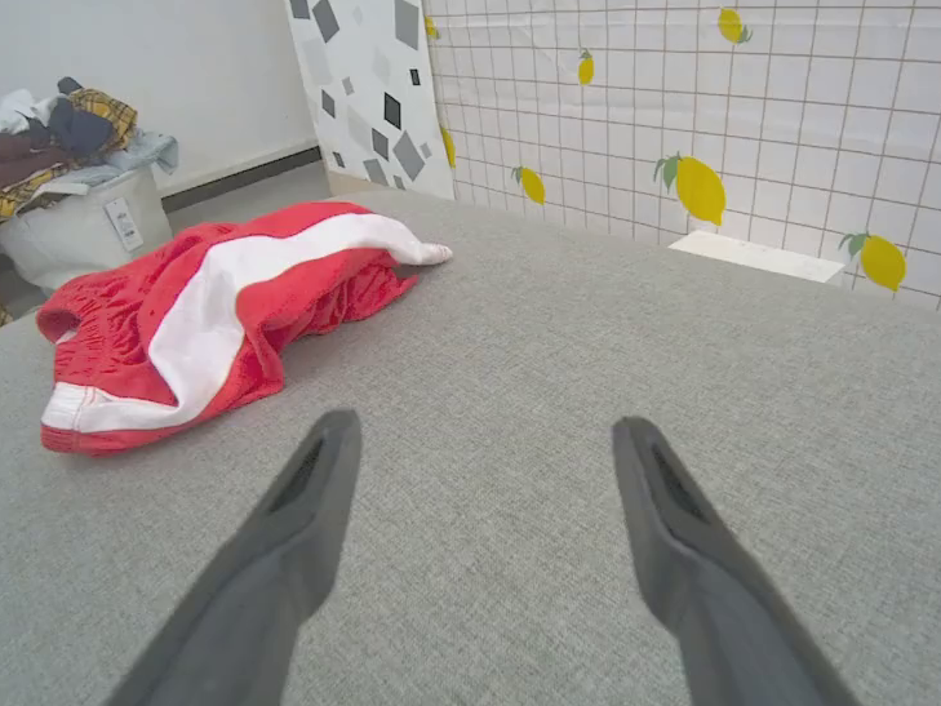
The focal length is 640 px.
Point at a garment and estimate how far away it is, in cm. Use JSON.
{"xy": [220, 318], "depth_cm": 27.9}
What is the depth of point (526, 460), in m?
0.252
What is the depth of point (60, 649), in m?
0.222
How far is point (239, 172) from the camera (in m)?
1.822
